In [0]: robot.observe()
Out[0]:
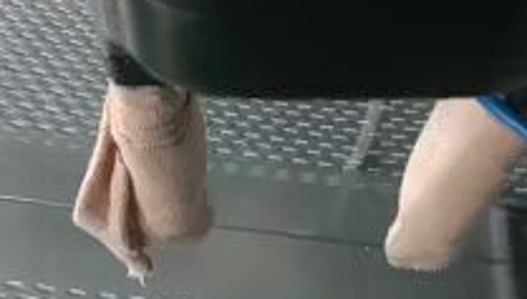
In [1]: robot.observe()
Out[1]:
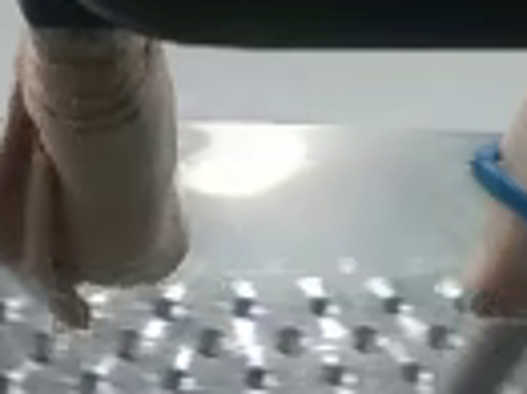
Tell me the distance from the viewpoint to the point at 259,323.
About 304 millimeters
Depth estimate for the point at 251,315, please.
About 305 millimeters
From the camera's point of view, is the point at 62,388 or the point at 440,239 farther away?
The point at 440,239
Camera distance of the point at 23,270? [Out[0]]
About 509 millimeters
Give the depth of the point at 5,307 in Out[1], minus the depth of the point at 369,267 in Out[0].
-250 millimeters
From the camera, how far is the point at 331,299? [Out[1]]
About 313 millimeters
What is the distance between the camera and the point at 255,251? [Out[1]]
About 318 millimeters
